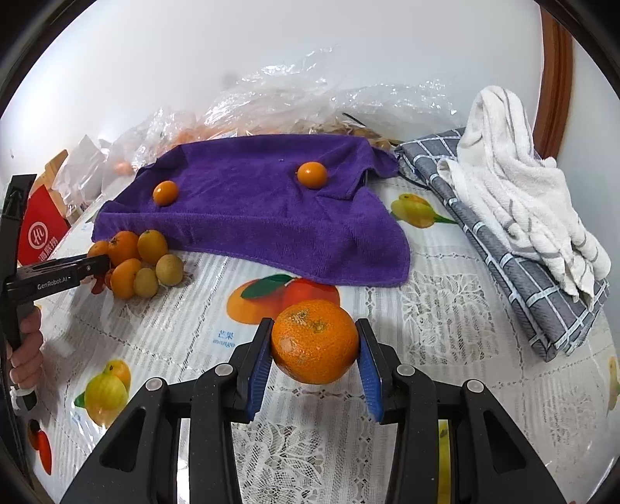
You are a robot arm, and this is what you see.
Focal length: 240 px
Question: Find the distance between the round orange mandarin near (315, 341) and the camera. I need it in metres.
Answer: 0.093 m

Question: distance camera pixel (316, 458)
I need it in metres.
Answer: 0.098 m

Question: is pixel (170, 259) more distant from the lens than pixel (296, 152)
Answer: no

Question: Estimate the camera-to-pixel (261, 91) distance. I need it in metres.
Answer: 0.339 m

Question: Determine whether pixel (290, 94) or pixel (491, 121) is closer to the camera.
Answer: pixel (491, 121)

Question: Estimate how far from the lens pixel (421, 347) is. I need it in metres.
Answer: 0.140 m

